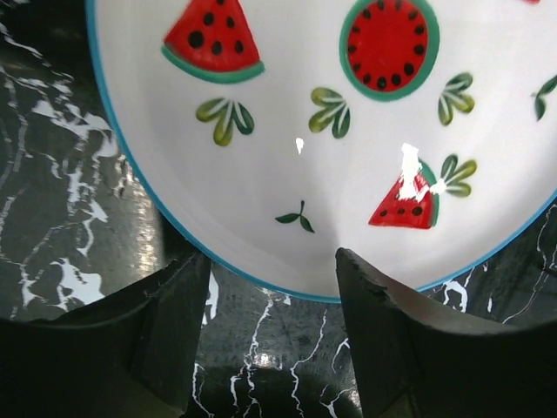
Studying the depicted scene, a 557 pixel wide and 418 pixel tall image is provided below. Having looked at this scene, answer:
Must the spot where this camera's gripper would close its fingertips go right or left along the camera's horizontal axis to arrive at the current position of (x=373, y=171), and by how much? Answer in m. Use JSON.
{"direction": "right", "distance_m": 0.044}

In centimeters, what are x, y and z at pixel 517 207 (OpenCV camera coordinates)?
(12.1, -0.2, 17.1)

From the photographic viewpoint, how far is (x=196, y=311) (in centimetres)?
11.7

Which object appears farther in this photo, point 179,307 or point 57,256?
point 57,256

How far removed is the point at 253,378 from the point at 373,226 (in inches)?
4.23

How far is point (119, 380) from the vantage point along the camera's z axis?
0.203ft

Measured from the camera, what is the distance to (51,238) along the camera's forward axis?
0.142 metres

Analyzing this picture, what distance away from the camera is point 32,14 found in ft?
0.381

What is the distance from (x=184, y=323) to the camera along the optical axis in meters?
0.102

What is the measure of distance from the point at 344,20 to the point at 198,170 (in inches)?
3.15

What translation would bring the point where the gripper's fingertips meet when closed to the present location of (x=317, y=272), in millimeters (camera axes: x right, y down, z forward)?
(20, 9, 14)

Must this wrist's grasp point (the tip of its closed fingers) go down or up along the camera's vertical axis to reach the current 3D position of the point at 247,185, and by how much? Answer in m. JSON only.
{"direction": "up", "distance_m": 0.030}

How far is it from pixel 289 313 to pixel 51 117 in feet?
0.451

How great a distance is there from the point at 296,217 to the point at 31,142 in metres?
0.109

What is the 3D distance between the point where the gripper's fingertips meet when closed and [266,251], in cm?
0.7

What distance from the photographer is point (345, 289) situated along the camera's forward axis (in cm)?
12.6

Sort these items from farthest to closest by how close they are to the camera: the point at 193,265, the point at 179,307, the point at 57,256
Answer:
the point at 57,256 → the point at 193,265 → the point at 179,307

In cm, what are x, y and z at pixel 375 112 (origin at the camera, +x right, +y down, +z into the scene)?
(4.0, -4.2, 14.3)

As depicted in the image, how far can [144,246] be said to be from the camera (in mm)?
151

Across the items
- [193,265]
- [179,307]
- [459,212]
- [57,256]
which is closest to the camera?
[179,307]

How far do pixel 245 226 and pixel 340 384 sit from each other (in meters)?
0.122

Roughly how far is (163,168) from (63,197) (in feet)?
0.145

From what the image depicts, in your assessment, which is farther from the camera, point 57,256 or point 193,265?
point 57,256

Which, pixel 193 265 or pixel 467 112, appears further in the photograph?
pixel 467 112

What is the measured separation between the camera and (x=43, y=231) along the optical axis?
141 mm

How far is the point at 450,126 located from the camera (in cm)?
15.2

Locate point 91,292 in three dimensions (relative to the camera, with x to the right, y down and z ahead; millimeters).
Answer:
(-86, 37, 154)
